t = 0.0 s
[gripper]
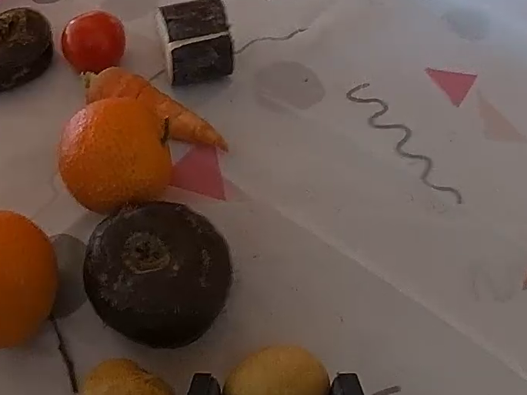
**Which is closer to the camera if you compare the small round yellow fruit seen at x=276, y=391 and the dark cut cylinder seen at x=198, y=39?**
The small round yellow fruit.

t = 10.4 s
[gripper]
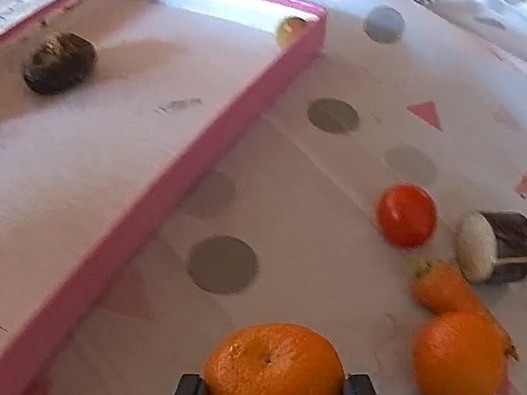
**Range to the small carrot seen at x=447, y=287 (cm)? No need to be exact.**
19 cm.

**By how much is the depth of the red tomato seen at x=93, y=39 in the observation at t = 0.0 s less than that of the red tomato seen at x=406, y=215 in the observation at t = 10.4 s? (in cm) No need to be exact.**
4 cm.

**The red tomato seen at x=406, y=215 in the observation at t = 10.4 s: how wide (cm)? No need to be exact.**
3 cm.

